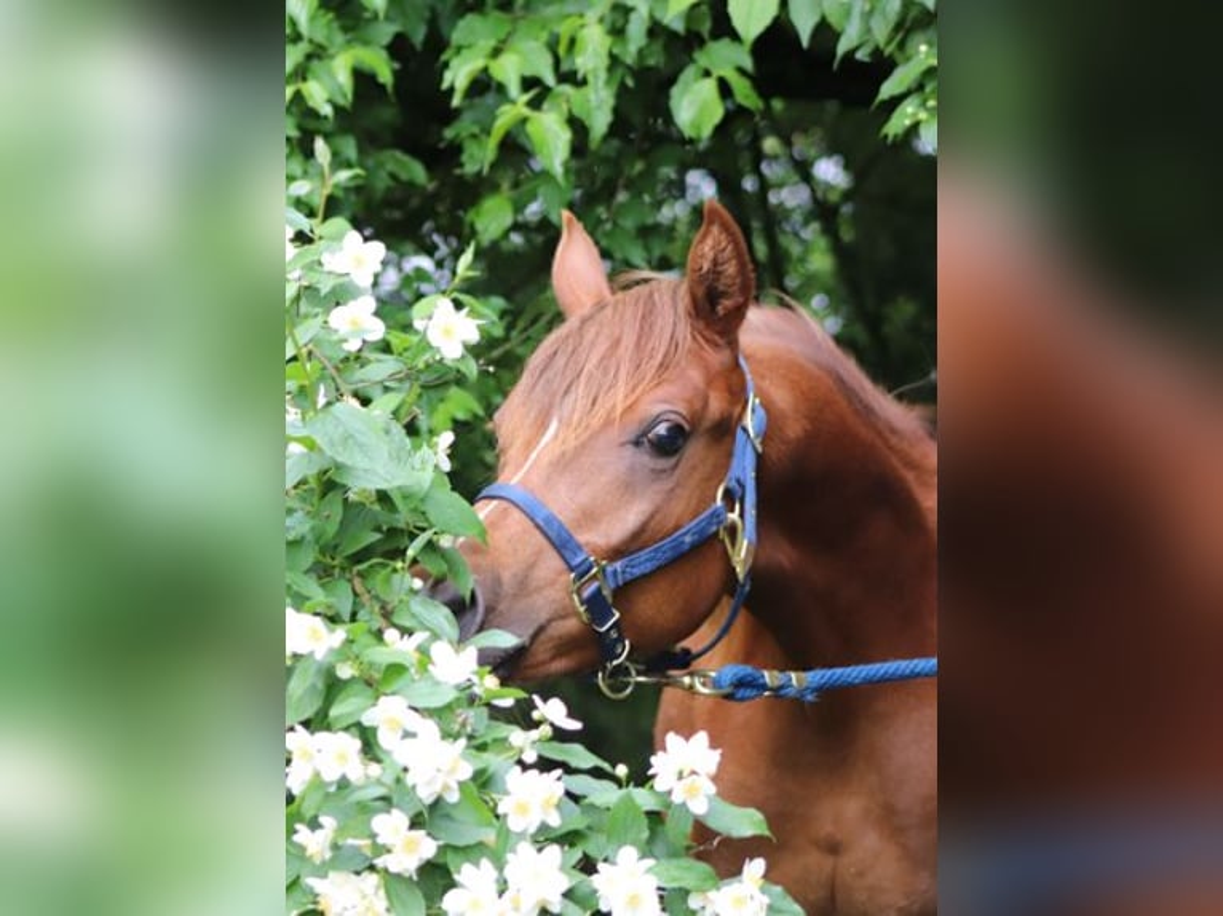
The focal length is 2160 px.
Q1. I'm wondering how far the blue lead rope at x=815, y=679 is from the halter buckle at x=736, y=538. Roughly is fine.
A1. roughly 0.2 m

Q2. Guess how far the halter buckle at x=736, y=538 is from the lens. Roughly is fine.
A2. roughly 2.5 m

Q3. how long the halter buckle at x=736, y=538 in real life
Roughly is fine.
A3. roughly 0.1 m

